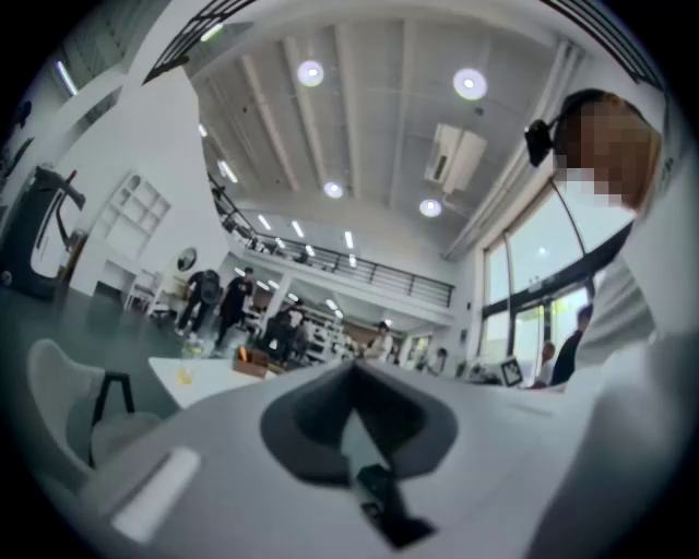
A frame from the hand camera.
Looking through the camera, the spot at pixel (241, 363) is about 0.72 meters away.
In camera coordinates, the spot at pixel (446, 252) has a depth of 4.82 meters.
As the crow flies, the spot at pixel (241, 363) to the spot at pixel (477, 186) is 5.68 meters.
